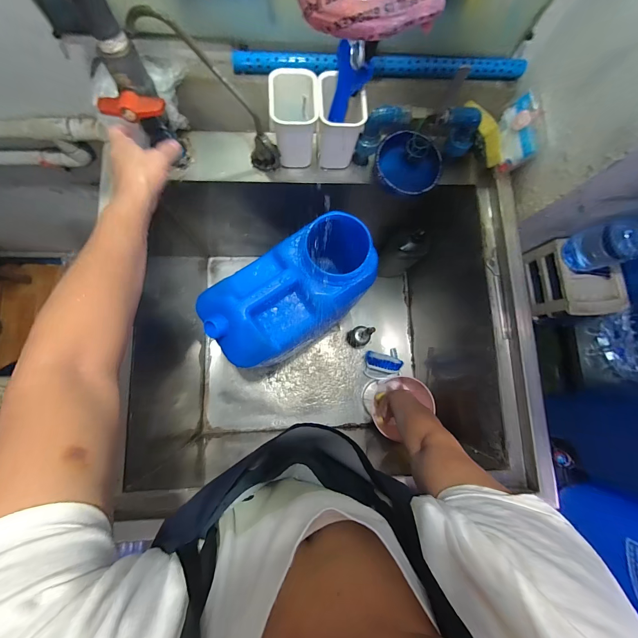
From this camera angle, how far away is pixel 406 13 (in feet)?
0.437

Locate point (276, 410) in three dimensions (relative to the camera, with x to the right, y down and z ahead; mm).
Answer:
(-120, 258, 831)

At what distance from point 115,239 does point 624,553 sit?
96.2cm

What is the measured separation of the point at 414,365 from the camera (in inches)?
34.23

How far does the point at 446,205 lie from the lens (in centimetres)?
68.0

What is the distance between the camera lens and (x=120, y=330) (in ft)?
1.006

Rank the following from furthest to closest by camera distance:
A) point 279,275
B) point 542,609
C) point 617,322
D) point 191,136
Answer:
point 617,322, point 191,136, point 279,275, point 542,609

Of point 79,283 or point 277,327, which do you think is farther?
point 277,327

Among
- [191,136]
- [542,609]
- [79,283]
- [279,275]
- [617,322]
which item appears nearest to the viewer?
[542,609]

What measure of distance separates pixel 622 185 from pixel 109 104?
79.3 centimetres

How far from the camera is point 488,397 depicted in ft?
1.776

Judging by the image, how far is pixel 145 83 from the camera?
41.5cm

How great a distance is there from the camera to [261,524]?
0.805ft

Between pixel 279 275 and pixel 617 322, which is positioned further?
pixel 617 322

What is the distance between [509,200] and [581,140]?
0.115m

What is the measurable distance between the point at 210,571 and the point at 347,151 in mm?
595

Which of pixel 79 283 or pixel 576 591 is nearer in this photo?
pixel 576 591

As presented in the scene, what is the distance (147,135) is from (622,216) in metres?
0.808

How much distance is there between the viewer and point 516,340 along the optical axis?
0.497 m

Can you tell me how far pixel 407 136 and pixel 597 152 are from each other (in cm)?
27.7

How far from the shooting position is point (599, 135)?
1.310ft

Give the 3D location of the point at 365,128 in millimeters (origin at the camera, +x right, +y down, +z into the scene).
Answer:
(74, -303, 469)

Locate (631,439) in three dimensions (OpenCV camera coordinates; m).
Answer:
(0.613, 0.235, 0.579)
